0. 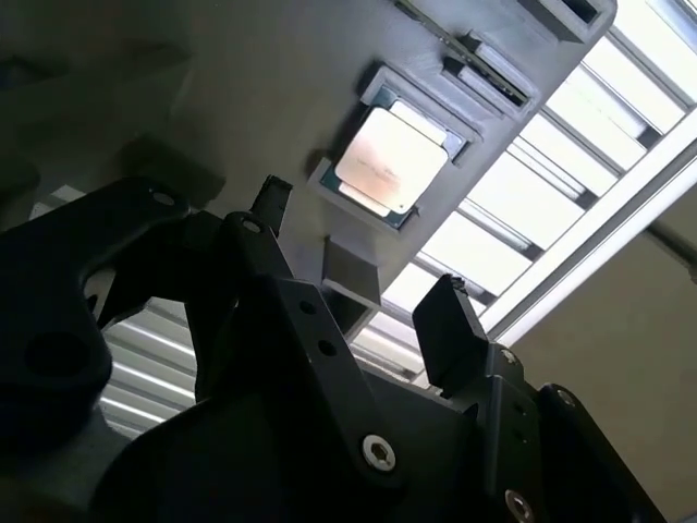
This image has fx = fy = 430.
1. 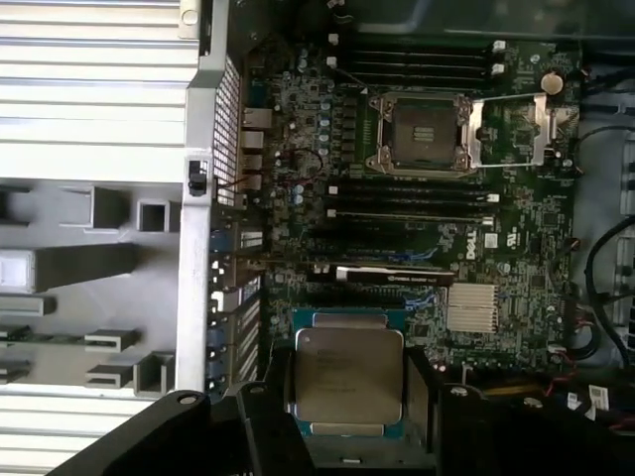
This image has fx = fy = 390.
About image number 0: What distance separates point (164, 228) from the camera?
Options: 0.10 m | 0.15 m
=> 0.10 m
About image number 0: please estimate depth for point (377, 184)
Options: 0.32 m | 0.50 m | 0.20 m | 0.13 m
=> 0.20 m
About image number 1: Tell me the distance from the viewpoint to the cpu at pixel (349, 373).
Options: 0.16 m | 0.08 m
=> 0.16 m
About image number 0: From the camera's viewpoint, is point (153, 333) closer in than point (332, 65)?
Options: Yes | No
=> No
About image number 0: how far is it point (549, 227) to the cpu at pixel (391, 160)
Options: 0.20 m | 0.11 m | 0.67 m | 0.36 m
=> 0.11 m
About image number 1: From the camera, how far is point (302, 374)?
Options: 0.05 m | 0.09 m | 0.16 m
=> 0.16 m
